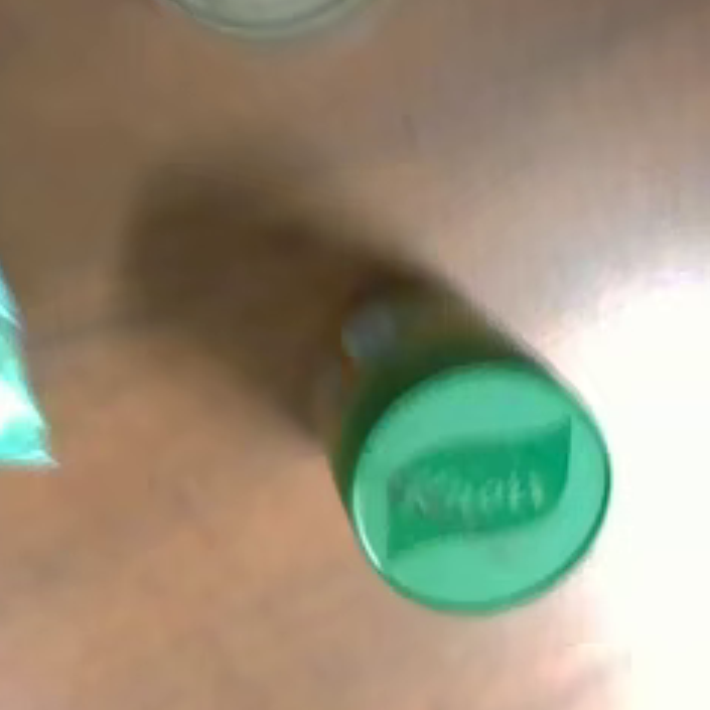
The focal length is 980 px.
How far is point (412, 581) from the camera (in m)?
0.24
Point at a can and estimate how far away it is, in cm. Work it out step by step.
Pixel: (466, 439)
Edges: (366, 556), (532, 357)
Size in the image = √((532 − 366)² + (556 − 357)²) = 259 px
Real size ≈ 6.2 cm
Distance from the camera = focal length × real size ÷ size in the image = 980 × 6.2 ÷ 259 = 23.5 cm
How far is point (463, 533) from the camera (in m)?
0.24
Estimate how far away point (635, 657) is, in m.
0.36
